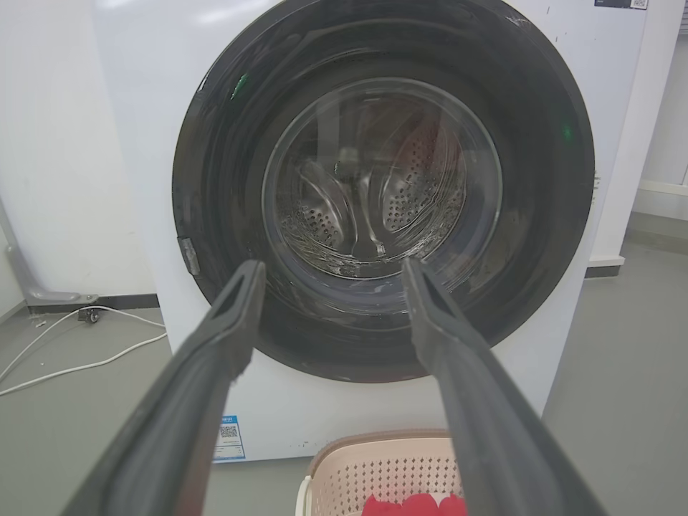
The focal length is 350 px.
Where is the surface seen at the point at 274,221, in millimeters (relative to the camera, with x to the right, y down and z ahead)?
(-92, -49, 462)

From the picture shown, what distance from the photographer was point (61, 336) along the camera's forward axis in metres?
1.012

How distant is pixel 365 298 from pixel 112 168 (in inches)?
32.66

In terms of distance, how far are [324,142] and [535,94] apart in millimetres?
240

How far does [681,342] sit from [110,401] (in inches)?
57.03

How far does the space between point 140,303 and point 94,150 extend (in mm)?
486

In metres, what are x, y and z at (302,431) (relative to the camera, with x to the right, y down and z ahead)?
(-0.072, 0.295, 0.601)

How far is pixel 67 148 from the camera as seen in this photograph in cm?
89.9

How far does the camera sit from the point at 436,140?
0.442 meters

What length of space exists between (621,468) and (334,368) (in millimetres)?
577

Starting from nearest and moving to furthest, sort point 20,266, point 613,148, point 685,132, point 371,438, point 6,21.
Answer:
point 613,148 < point 371,438 < point 6,21 < point 20,266 < point 685,132

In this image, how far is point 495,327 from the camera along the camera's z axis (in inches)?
19.11

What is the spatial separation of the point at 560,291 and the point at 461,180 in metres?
0.228

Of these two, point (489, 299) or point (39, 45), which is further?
point (39, 45)

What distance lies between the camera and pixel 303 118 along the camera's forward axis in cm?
39.9

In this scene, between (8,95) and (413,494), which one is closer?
(413,494)

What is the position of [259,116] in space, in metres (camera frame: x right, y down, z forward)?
(-0.092, -0.153, 0.373)

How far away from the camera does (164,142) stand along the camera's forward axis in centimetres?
39.1

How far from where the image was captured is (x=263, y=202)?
17.40 inches

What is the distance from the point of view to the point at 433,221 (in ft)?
1.685

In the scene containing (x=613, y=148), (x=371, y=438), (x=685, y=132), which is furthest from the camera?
(x=685, y=132)

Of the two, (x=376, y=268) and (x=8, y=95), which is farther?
(x=8, y=95)

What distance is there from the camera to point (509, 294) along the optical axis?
0.473 m
